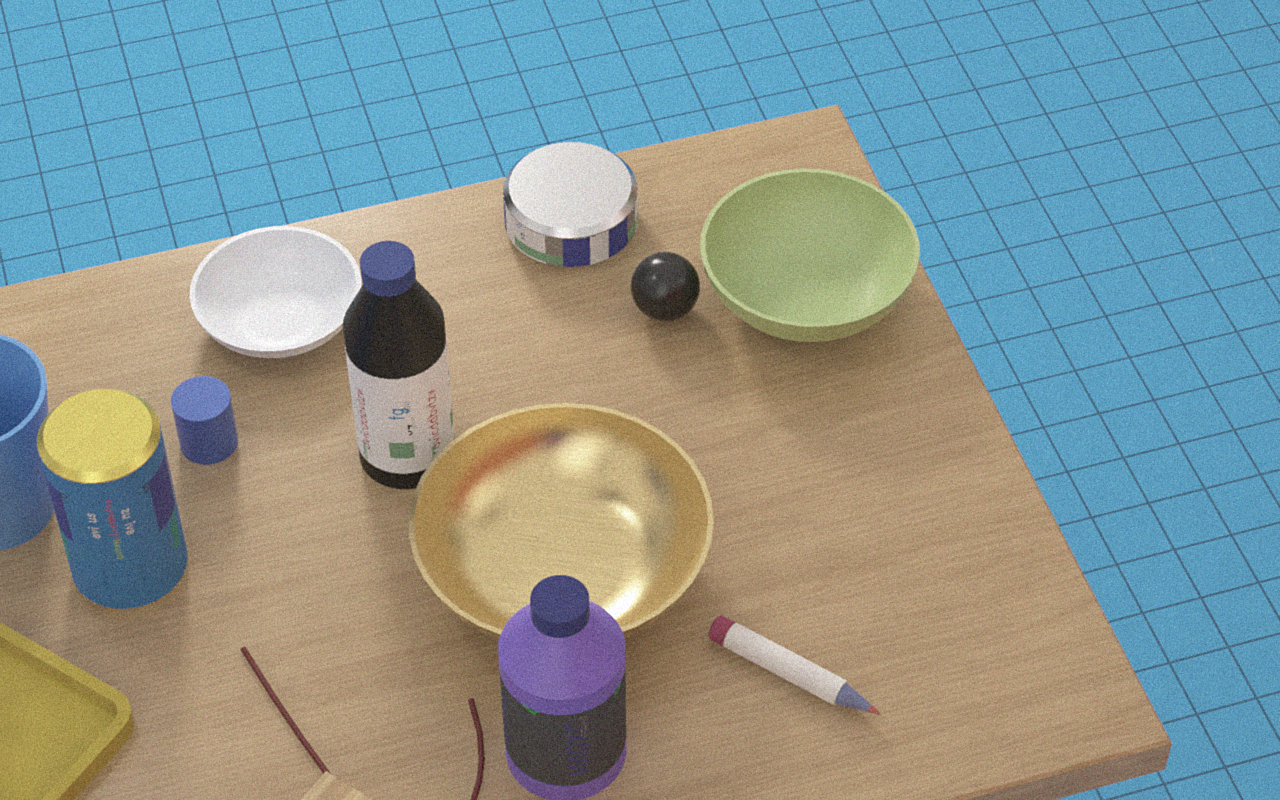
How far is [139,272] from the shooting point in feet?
5.54

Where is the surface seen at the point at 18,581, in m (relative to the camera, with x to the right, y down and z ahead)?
(-0.354, 0.103, 1.532)

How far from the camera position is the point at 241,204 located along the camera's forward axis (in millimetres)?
2583

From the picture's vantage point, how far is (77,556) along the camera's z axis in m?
1.49

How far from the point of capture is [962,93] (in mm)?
2682

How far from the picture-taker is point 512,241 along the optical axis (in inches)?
66.81

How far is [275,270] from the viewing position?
1681mm

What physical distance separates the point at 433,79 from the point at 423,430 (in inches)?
47.62

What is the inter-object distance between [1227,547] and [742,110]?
0.68 m

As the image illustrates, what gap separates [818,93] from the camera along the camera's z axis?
268.3 cm

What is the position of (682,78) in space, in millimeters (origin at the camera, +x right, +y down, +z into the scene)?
(43, -323, 2698)

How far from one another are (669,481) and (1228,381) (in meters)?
1.03

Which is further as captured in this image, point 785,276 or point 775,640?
point 785,276

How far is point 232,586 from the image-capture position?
152.9 centimetres

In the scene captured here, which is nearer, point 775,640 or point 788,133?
point 775,640

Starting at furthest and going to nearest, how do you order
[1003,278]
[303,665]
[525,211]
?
1. [1003,278]
2. [525,211]
3. [303,665]

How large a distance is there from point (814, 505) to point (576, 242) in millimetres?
236
